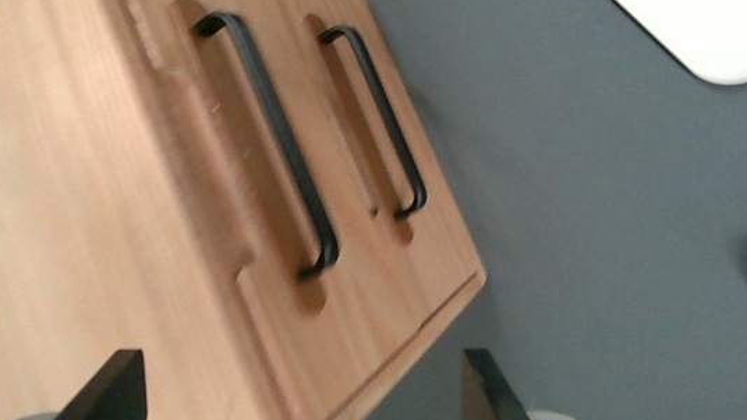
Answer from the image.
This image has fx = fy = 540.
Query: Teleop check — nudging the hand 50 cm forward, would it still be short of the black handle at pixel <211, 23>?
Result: no
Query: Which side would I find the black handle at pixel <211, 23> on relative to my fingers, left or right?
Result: I'd say left.
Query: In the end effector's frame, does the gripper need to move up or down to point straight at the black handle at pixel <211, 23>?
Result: It's up in the gripper's frame.
